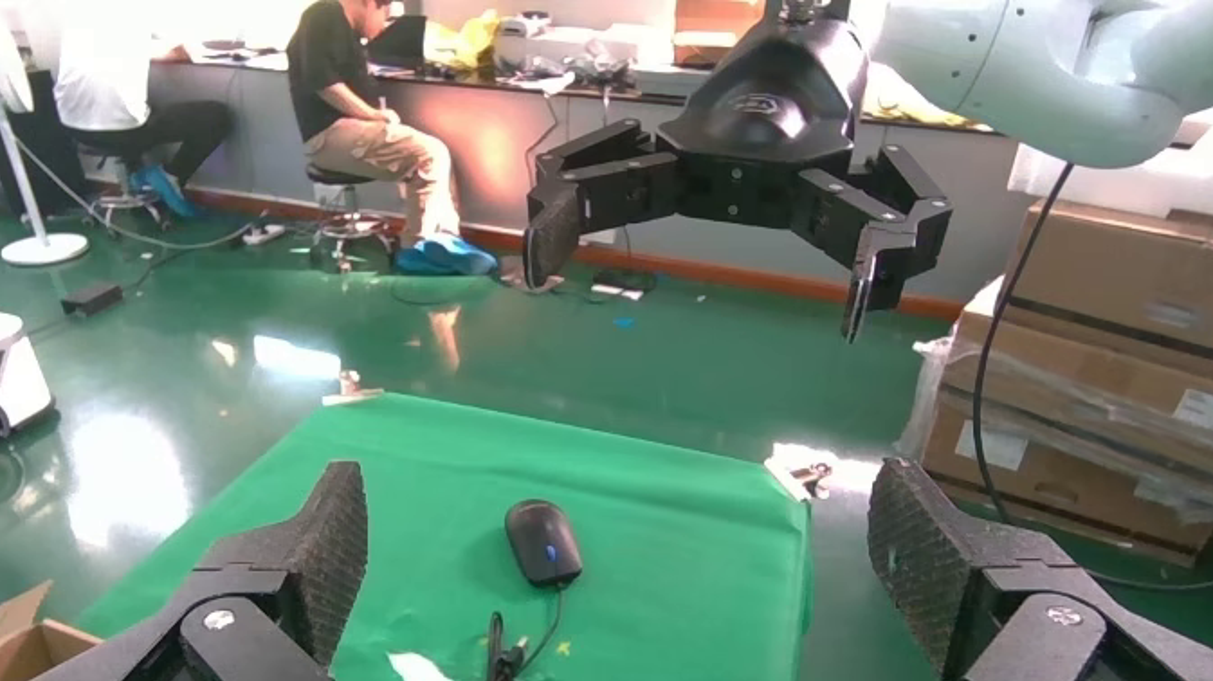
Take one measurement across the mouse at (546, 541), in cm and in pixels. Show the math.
Physical size ≈ 5.6 cm
Opposite edges: (512, 553), (574, 533)
Size in pixels = √((574 - 512)² + (553 - 533)²) = 65 px
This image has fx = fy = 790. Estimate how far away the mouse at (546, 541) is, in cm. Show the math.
Depth = focal length · physical size / size in pixels = 790 · 5.6 / 65 = 68.1 cm
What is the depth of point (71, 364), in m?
2.400
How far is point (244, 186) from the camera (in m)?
3.632
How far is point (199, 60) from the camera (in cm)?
338.2
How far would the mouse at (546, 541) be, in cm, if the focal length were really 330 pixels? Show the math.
Depth = focal length · physical size / size in pixels = 330 · 5.6 / 65 = 28.4 cm
